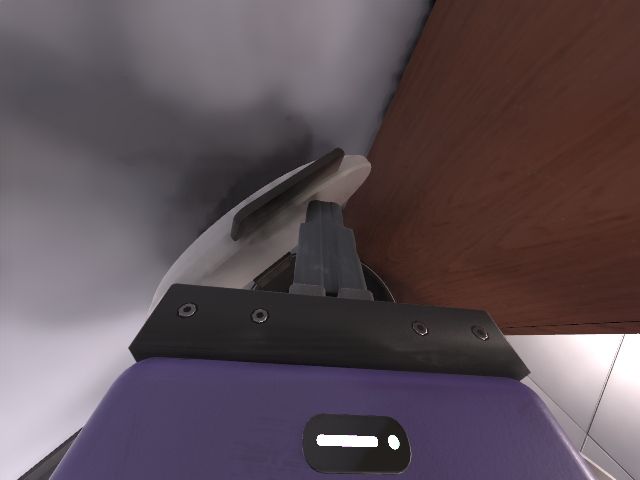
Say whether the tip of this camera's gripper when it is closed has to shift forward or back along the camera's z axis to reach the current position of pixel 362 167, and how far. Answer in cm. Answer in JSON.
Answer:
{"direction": "forward", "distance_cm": 2.5}

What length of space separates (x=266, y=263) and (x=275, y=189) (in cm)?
18.8

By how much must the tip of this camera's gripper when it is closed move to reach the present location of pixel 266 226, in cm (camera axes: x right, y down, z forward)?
(-3.0, 0.6, -2.6)

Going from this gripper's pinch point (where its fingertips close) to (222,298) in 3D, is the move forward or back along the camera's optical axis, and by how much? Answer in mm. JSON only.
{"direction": "back", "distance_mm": 90}

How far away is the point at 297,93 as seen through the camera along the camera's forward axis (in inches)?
8.19

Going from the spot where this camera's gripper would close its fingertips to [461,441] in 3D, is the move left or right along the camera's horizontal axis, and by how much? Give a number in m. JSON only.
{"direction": "right", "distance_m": 0.025}

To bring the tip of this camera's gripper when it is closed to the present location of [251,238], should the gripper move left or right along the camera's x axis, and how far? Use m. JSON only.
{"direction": "left", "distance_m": 0.038}

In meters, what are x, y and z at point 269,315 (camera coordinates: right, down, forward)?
(-0.013, 0.020, 0.060)

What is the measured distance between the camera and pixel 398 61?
0.28m

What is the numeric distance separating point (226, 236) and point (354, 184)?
0.477 ft

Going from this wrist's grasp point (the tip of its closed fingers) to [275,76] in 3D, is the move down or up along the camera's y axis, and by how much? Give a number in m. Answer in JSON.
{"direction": "up", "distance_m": 0.112}

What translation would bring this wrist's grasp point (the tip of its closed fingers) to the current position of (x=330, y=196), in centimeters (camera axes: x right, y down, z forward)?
(0.7, -2.2, 3.6)

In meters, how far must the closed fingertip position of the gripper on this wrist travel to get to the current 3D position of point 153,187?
0.13

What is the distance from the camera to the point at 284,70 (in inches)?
7.12

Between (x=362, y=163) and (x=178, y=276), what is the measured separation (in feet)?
0.47

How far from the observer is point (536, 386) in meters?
0.68

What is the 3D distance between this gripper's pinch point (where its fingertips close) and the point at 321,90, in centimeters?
15.2

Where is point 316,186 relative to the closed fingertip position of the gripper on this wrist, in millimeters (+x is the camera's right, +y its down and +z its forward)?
(-3, -19, -15)

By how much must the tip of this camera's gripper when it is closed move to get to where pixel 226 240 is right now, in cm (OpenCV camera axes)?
(-5.0, 1.3, -2.9)

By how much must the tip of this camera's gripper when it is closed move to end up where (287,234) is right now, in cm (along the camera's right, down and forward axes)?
(-2.9, 0.8, 4.8)
